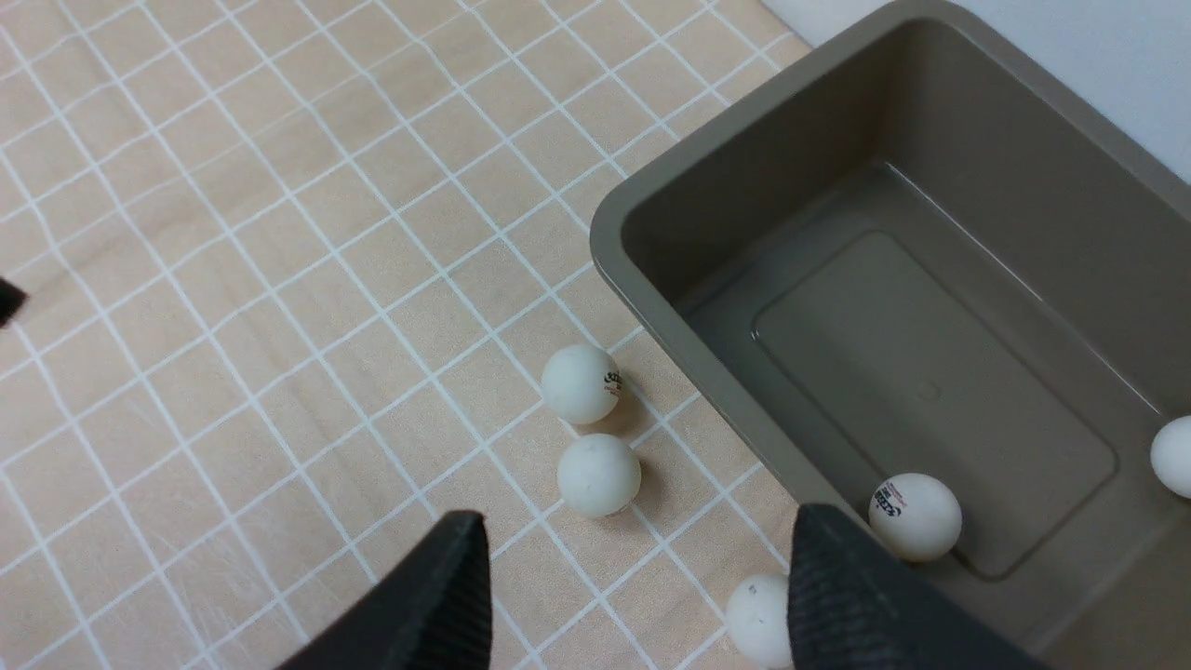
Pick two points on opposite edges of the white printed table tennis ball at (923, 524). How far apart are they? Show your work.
Actual size ≈ 4.2 cm
Endpoints: (886, 480), (946, 551)
Size in pixels = √((946 − 886)² + (551 − 480)²) = 93 px
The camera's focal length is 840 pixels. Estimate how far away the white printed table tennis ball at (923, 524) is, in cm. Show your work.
Distance from the camera = focal length × actual size / size in pixels = 840 × 4.2 / 93 = 37.9 cm
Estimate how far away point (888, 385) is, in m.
0.437
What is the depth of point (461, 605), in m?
0.100
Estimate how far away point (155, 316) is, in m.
0.459
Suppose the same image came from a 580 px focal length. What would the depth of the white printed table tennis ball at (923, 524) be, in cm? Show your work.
Distance from the camera = focal length × actual size / size in pixels = 580 × 4.2 / 93 = 26.2 cm
